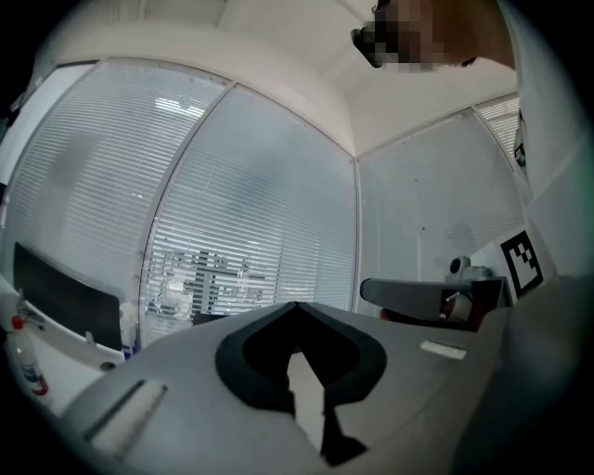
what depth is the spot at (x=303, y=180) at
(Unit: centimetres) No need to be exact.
Estimated at 79 centimetres.
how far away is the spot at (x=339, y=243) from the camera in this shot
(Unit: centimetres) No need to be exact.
I'd say 91 centimetres.
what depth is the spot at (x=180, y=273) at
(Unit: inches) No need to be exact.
It's 17 inches away.
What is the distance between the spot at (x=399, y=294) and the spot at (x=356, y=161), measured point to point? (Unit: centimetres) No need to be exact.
Best guess: 141 centimetres.
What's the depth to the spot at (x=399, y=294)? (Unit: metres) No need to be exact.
Maybe 0.10 metres.
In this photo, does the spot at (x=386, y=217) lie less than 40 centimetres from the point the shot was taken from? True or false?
false
